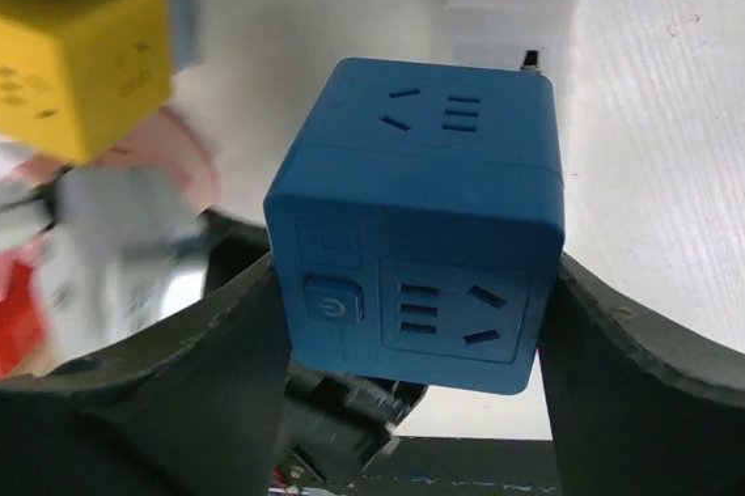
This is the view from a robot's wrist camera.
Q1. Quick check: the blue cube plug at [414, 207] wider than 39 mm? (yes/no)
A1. yes

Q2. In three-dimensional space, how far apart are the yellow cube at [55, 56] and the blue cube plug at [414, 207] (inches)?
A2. 6 in

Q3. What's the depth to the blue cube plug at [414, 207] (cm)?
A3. 11 cm

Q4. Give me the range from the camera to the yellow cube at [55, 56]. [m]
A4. 0.19 m

